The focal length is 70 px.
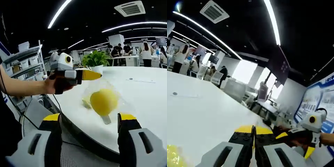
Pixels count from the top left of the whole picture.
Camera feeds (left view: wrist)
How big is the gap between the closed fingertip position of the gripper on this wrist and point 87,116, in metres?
0.227

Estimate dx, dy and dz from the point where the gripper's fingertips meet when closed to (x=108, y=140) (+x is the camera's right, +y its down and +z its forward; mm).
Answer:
(58, 143, 57)

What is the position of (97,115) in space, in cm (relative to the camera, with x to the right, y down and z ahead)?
(6.4, 15.0, 31.9)

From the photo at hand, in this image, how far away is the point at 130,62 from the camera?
2.622 meters

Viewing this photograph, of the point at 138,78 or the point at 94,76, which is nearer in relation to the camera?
the point at 94,76

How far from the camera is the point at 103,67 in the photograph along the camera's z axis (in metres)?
1.318

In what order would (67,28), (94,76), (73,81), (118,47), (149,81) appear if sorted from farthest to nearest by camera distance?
(118,47) → (67,28) → (149,81) → (73,81) → (94,76)

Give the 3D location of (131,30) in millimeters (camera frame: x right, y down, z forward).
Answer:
(3283, -3752, 3282)

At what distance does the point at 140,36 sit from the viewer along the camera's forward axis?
3718 millimetres

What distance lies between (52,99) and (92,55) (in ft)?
2.115

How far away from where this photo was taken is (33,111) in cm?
22.4

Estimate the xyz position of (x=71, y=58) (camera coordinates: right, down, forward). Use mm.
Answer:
(-46, -91, 262)

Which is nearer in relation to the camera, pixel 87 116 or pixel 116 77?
pixel 87 116

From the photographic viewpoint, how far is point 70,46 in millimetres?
5526

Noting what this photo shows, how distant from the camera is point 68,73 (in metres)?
0.196

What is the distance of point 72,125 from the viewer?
0.314 meters

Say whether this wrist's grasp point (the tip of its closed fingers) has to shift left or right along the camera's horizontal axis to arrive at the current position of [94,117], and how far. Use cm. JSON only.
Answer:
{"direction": "right", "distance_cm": 2.5}

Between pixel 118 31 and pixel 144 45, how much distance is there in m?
3.471

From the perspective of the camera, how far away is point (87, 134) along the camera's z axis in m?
0.233

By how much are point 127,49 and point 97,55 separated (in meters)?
3.734

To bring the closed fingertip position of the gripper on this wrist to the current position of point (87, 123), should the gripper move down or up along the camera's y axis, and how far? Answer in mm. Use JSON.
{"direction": "down", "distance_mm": 122}

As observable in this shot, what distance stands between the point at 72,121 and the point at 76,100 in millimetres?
182

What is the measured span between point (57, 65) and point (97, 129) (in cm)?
27.3

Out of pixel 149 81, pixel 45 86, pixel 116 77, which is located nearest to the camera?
pixel 45 86

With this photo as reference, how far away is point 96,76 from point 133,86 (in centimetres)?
42.4

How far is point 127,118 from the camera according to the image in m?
0.079

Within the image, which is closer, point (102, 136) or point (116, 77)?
point (102, 136)
